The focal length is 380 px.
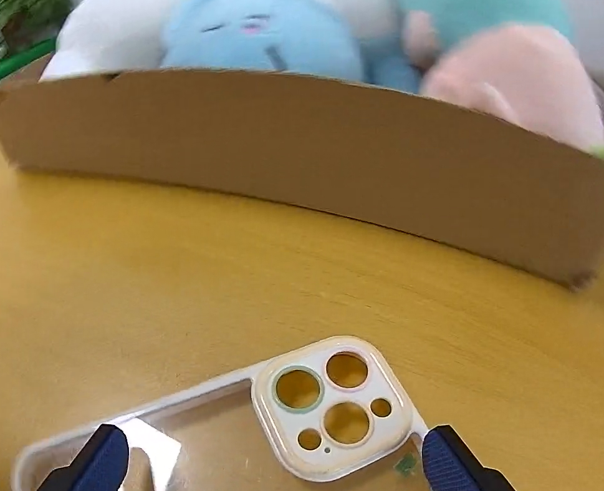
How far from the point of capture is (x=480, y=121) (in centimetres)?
14.2

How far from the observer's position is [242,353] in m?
0.148

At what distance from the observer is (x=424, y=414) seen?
0.129 m

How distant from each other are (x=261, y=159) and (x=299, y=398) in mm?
122

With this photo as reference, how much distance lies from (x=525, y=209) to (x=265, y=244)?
0.129 metres

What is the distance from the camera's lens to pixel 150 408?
0.129m

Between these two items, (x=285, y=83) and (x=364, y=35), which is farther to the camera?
(x=364, y=35)

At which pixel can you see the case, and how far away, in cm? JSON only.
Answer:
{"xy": [230, 488], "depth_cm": 10.8}

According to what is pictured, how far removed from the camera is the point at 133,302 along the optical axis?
0.167m

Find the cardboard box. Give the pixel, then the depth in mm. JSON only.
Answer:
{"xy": [311, 163], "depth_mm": 189}

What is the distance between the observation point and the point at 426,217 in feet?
0.612

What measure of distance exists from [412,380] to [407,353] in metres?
0.012

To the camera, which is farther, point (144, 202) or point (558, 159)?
point (144, 202)

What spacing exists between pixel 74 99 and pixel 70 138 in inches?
1.48

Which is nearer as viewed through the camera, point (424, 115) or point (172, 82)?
point (424, 115)

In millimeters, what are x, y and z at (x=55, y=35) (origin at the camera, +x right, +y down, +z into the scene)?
(-814, -788, 990)

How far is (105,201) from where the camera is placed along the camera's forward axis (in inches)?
8.93

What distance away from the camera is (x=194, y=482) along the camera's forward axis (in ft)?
0.358

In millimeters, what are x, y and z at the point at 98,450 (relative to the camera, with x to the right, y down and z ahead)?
(-53, 52, 79)
